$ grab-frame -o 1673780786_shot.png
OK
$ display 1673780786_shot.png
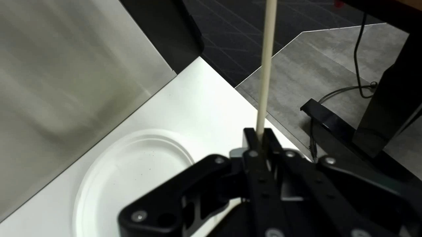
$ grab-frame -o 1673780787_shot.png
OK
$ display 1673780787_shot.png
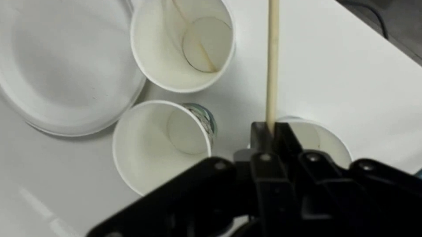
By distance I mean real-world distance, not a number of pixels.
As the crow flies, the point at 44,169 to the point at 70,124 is 8.8 centimetres.
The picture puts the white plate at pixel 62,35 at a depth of 39.6 centimetres.
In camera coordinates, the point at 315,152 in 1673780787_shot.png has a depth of 13.1 centimetres.
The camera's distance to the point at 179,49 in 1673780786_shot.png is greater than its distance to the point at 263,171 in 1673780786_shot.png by 31.5 centimetres.
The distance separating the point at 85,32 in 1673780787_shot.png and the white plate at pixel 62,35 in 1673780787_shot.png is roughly 3.1 centimetres.
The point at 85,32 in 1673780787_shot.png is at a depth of 39.0 centimetres.
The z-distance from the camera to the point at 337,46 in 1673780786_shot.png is 135.5 centimetres.
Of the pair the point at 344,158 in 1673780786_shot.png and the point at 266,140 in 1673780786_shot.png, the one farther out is the point at 344,158 in 1673780786_shot.png.
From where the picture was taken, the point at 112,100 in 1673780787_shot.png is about 39.1 centimetres away.
